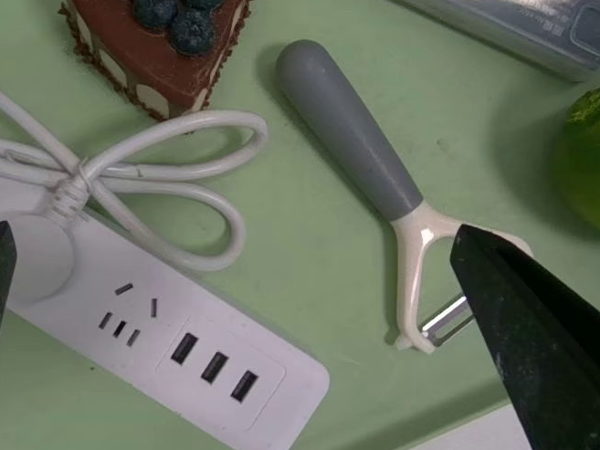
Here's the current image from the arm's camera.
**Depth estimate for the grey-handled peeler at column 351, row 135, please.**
Somewhere near 25.3 cm.

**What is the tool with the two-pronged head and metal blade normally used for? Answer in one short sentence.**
It is used for peeling the skin off fruit and vegetables.

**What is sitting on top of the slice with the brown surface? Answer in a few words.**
Dark blue berries

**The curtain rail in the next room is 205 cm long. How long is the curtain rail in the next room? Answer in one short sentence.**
The curtain rail is 205 cm long.

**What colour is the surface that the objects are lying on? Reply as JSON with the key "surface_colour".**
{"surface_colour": "light green"}

